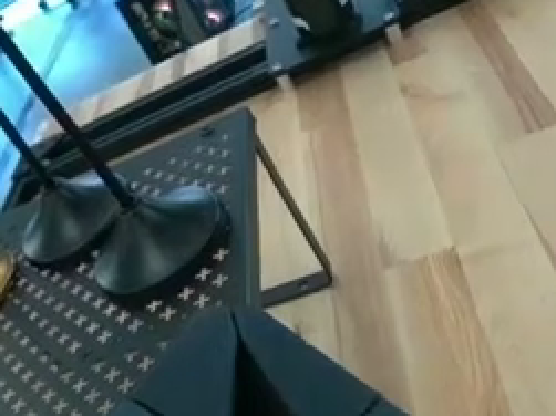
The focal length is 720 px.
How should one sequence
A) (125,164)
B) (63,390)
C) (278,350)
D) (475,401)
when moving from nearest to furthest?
1. (278,350)
2. (63,390)
3. (475,401)
4. (125,164)

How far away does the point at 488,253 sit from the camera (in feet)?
1.473

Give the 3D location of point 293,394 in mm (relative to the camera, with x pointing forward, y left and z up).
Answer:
(75, -1, -20)

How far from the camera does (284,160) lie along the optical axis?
0.630m

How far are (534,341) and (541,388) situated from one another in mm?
28

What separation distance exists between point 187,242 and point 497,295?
0.196m

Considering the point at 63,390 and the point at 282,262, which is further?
the point at 282,262

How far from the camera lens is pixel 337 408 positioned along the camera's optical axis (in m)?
0.072

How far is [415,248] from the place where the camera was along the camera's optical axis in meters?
0.477

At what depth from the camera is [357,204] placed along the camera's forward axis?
0.539 meters

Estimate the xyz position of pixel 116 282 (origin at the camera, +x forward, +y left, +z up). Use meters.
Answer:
(0.318, 0.073, -0.034)

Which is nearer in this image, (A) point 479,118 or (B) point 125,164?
(B) point 125,164

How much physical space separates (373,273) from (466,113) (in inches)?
6.41

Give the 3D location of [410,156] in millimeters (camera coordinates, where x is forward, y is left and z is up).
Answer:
(556, -96, 38)

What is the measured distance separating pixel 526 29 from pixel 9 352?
48.7 cm

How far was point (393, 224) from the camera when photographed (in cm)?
50.5

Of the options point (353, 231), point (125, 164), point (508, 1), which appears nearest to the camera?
point (125, 164)

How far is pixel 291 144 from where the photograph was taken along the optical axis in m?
0.646

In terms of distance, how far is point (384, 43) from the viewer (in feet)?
2.336

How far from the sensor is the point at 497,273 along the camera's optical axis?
0.433 meters

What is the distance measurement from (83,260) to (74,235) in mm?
14

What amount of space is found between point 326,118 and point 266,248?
0.162 meters

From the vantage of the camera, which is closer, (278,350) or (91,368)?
(278,350)
